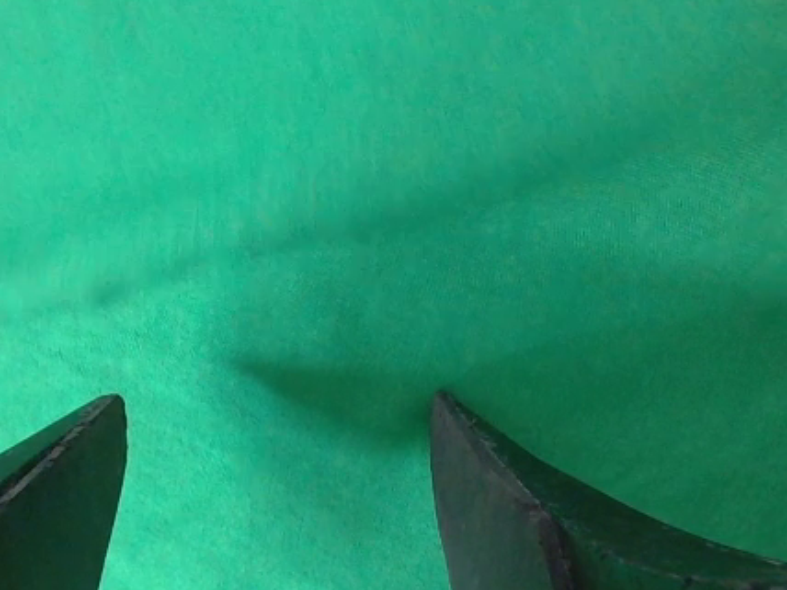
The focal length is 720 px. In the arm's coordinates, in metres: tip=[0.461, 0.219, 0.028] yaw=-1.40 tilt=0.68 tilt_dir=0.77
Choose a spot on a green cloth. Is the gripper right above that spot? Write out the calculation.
Green cloth: at (263, 164)
Going straight down, the gripper lands at: (300, 393)
Error right in the image ≈ -0.008 m
Error up in the image ≈ 0.050 m
Image right, in the arm's axes = (cos(yaw), sin(yaw)) = (cos(-1.40), sin(-1.40)) = (0.170, -0.985)
Image up, in the arm's axes = (-sin(yaw), cos(yaw)) = (0.985, 0.170)
Move = error right × image right + error up × image up = -0.008 × (0.170, -0.985) + 0.050 × (0.985, 0.170) = (0.048, 0.016) m
Goal = tip + move = (0.461, 0.219) + (0.048, 0.016) = (0.509, 0.235) m
Length of the move = √(0.048² + 0.016²) = 0.051 m
Lined up (within 0.02 m)? 0.051 ≥ 0.02, so no
